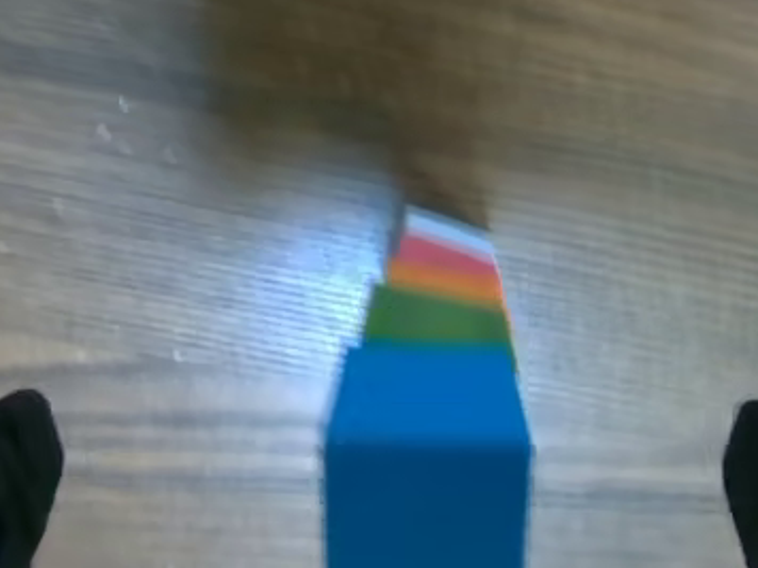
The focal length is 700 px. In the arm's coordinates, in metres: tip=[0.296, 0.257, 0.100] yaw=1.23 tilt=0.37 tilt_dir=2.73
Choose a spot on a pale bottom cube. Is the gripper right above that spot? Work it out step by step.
Pale bottom cube: pixel (452, 230)
Going straight down, the gripper lands at: (410, 245)
Offset right in the picture ~ 0.011 m
Offset up in the picture ~ 0.001 m
Picture right, in the arm's axes = (cos(yaw), sin(yaw)) = (cos(1.23), sin(1.23)) = (0.334, 0.942)
Picture up, in the arm's axes = (-sin(yaw), cos(yaw)) = (-0.942, 0.334)
Move = offset right * picture right + offset up * picture up = 0.011 * (0.334, 0.942) + 0.001 * (-0.942, 0.334) = (0.003, 0.011) m
Goal = tip + move = (0.296, 0.257) + (0.003, 0.011) = (0.299, 0.268) m
Distance to move = sqrt(0.003**2 + 0.011**2) = 0.011 m
Lined up (within 0.02 m)? 0.011 < 0.02, so yes
